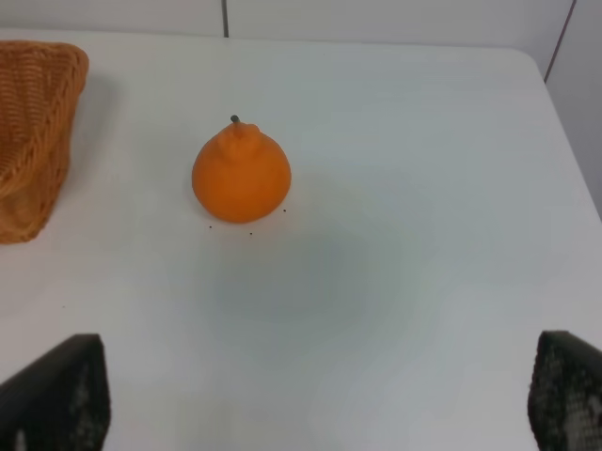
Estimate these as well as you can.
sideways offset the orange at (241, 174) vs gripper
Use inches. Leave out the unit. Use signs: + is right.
-1.9

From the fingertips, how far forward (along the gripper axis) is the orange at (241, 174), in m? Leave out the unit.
0.329

